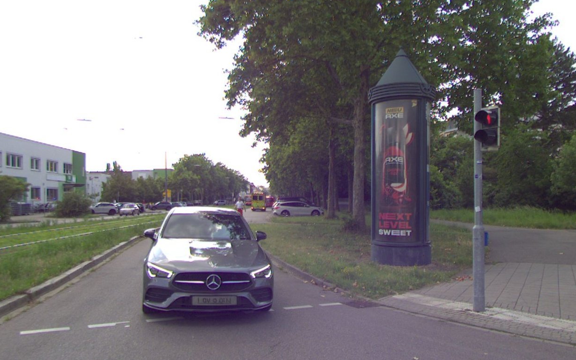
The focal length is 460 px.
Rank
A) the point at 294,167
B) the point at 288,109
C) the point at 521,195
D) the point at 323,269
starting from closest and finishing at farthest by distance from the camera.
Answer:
the point at 323,269 → the point at 288,109 → the point at 521,195 → the point at 294,167

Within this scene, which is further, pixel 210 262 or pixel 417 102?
pixel 417 102

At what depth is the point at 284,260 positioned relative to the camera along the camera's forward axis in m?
11.7

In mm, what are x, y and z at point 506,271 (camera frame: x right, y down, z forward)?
(5113, 2057, 10917)

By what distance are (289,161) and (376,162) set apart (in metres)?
28.7

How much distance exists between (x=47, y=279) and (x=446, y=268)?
8746 millimetres

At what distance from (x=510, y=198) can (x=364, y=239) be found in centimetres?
2451

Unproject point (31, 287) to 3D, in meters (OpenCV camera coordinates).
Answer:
(-4.10, 1.65, 7.23)

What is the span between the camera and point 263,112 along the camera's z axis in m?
23.4

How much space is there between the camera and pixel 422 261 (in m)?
11.4

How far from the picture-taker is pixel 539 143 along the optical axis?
43091 millimetres

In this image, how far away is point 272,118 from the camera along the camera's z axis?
21985 mm

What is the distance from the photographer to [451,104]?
56.5ft

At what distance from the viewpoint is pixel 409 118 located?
11.5 meters

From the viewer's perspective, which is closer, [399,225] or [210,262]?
[210,262]

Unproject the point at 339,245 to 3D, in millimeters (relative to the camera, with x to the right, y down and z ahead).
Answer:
(1646, 2029, 14772)

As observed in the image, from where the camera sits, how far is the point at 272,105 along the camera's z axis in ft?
71.5

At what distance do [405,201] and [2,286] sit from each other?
8.64 m

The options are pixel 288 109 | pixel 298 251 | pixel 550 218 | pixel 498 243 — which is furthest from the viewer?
pixel 550 218

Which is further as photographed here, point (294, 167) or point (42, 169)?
point (42, 169)

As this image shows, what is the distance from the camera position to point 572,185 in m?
30.2

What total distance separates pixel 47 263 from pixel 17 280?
205 cm

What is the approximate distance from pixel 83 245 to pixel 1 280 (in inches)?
200
